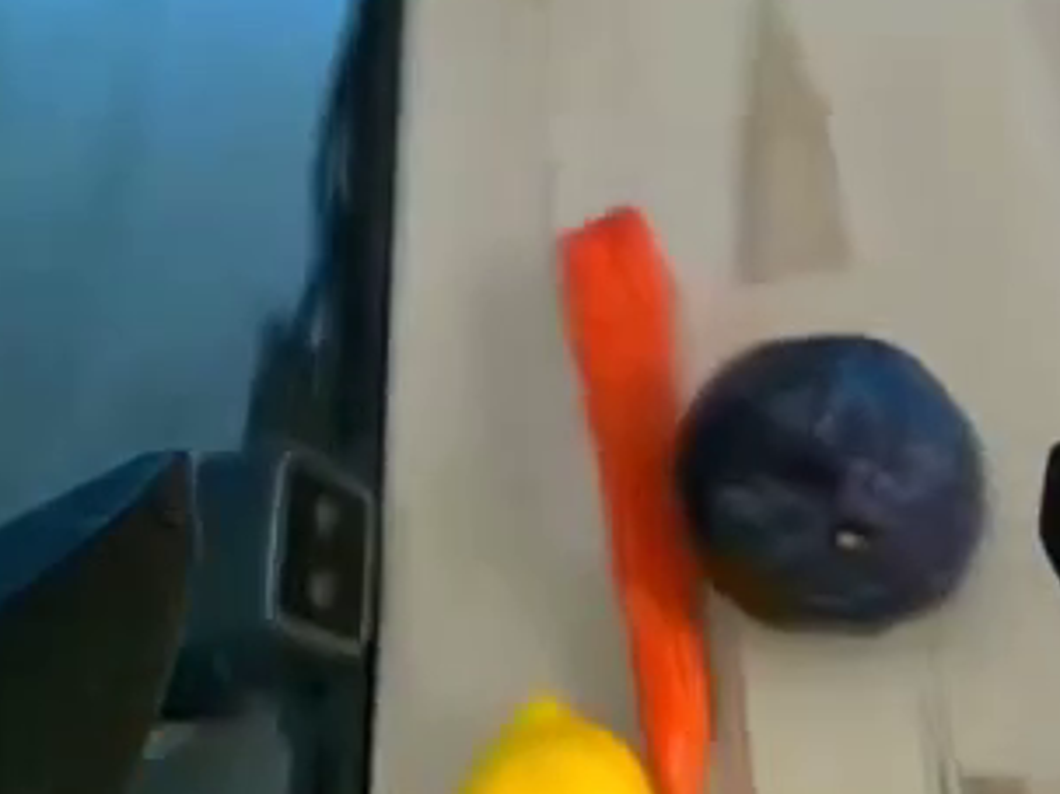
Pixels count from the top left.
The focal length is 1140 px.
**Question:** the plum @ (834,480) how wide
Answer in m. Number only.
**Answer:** 0.062

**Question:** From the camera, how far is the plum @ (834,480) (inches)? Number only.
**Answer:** 8.8

